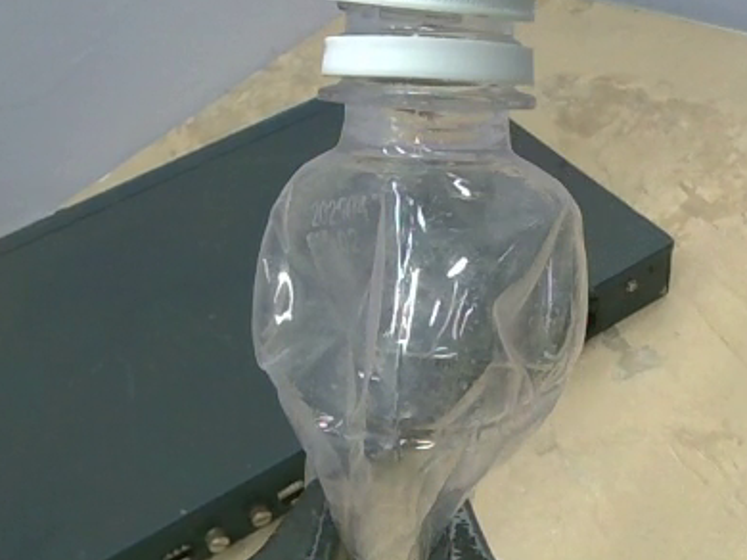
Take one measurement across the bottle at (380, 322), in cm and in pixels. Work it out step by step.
True span ≈ 5.2 cm
Edge pixels: (253, 322), (585, 322)
Apparent span = 585 − 253 = 332 px
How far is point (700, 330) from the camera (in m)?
0.48
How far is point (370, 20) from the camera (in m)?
0.11
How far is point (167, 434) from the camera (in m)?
0.43
